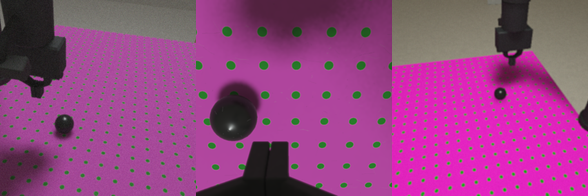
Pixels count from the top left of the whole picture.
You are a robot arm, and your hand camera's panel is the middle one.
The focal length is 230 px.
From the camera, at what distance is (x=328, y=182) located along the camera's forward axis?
0.901ft

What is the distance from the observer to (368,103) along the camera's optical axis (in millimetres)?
230

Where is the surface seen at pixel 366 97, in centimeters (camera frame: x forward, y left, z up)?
(22.7, -7.2, 0.0)

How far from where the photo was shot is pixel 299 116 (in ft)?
0.768

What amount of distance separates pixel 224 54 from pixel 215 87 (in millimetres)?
34

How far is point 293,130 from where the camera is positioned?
0.241 metres

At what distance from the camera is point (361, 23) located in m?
0.196

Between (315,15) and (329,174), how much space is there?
0.180m

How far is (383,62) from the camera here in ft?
0.694

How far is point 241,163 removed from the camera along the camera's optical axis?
258 mm

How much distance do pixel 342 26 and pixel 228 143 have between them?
0.166 metres

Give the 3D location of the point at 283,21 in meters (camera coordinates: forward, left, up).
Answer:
(0.193, 0.009, 0.066)

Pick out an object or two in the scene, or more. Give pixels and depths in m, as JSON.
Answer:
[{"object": "ball", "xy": [233, 117], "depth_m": 0.187}]

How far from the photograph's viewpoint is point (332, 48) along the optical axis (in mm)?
205
